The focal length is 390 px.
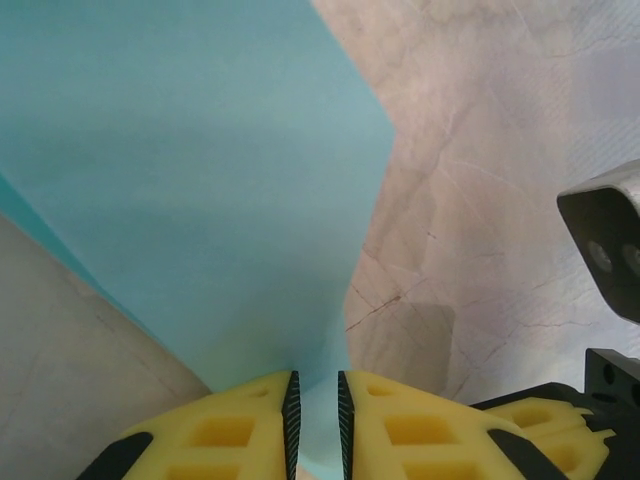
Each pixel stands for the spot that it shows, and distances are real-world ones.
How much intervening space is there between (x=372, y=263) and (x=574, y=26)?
6.00 inches

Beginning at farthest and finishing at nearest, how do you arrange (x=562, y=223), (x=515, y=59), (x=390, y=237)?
(x=562, y=223) → (x=515, y=59) → (x=390, y=237)

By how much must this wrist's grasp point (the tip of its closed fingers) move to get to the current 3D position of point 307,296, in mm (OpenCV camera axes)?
(-2, -22, 4)

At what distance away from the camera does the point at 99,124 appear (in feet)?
0.216

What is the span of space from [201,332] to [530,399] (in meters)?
0.103

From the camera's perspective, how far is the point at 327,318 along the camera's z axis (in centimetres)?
10.1

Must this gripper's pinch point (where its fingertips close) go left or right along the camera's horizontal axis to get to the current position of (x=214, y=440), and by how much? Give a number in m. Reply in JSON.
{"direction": "left", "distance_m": 0.019}

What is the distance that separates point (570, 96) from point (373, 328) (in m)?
0.148

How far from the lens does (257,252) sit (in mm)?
87

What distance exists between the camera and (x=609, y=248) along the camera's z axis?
0.105m

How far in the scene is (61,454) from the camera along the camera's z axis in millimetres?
68

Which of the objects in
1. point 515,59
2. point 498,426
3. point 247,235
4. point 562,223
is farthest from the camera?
point 562,223

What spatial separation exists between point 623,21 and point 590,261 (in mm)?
165

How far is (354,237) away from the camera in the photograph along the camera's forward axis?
4.10 inches

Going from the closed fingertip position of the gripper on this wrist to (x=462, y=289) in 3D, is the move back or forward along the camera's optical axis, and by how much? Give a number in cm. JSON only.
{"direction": "forward", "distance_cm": 4.5}

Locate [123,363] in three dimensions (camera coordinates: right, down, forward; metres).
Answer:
(-0.035, 0.023, 0.072)

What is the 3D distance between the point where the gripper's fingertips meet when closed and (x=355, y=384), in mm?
17

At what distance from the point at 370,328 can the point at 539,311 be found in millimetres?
111

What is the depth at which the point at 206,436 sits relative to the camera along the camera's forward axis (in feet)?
0.230

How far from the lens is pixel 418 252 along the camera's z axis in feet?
0.396

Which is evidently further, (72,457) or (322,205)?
(322,205)

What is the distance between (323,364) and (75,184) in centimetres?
7.0

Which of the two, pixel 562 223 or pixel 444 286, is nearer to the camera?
pixel 444 286

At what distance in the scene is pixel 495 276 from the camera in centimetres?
15.1

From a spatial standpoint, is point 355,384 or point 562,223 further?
point 562,223

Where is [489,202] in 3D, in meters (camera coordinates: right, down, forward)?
(0.064, -0.014, 0.143)

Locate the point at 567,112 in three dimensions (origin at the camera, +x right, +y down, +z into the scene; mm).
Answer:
(114, -58, 175)
